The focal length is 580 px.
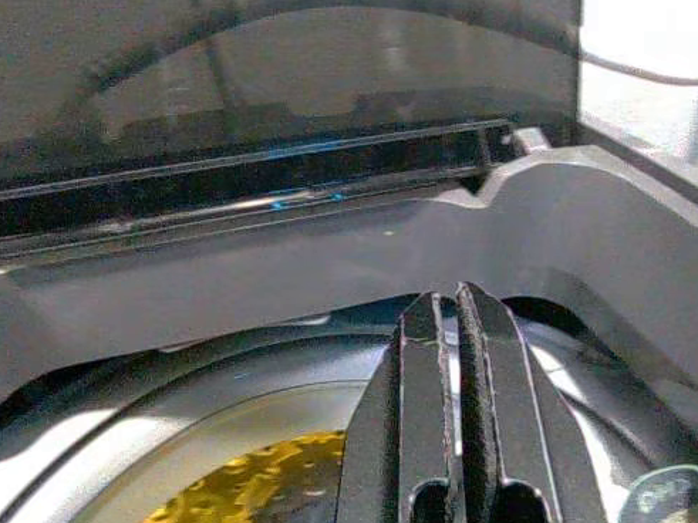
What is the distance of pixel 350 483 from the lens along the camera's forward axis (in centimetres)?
7.3

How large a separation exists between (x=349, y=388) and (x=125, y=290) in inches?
6.11

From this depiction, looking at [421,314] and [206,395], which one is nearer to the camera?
[421,314]

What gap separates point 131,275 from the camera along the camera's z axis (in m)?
0.321

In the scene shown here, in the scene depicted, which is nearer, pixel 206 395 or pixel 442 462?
pixel 442 462

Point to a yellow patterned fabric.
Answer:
(222, 515)

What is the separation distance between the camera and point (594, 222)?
0.987 feet

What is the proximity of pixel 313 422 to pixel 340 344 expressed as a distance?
0.061 metres

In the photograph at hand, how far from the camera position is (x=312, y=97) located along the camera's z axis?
31.8 cm

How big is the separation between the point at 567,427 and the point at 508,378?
0.033 feet

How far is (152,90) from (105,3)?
45 millimetres

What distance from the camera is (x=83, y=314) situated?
0.330m

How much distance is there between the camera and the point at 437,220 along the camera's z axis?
0.327m

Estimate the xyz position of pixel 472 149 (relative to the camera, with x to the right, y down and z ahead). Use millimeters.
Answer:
(72, -65, 331)

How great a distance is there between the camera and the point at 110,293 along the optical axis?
324 millimetres

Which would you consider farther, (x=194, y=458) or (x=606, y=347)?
(x=194, y=458)

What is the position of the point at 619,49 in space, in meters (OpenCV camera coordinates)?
(0.160, -0.126, 0.331)

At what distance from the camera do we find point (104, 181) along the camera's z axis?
30.8 cm
